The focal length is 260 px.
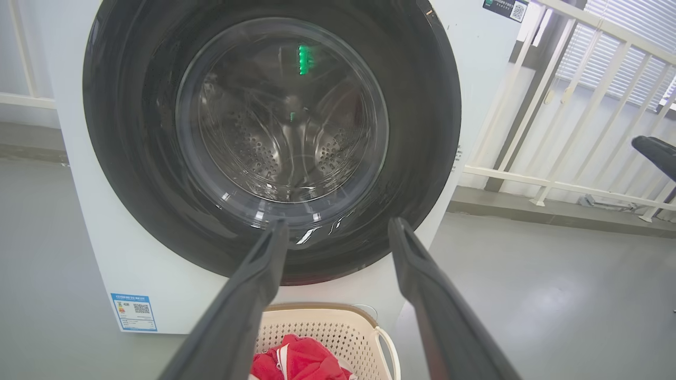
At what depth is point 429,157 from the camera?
1.181 feet

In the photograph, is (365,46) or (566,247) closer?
(365,46)

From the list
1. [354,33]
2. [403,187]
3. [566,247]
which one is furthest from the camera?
[566,247]

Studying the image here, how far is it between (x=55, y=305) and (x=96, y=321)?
11.3 centimetres

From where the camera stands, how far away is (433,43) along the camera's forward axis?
0.968ft

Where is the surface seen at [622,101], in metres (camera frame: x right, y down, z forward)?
(1.590, -0.465, 1.342)

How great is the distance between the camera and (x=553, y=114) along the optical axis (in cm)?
139.0

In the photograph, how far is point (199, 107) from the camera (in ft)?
1.181

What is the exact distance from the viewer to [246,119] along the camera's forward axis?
398mm

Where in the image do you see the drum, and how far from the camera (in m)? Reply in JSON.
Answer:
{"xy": [280, 138], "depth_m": 0.418}

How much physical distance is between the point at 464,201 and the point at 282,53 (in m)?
1.362

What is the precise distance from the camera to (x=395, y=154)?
1.227ft

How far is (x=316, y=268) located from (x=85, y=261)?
26.48 inches

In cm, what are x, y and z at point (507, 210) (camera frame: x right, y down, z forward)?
(97.6, 15.6, 146.1)

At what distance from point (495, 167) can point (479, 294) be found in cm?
94.3

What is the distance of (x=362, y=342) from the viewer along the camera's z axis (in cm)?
50.5

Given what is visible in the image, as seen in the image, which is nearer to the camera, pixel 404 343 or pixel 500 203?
pixel 404 343

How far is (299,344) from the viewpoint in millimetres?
448
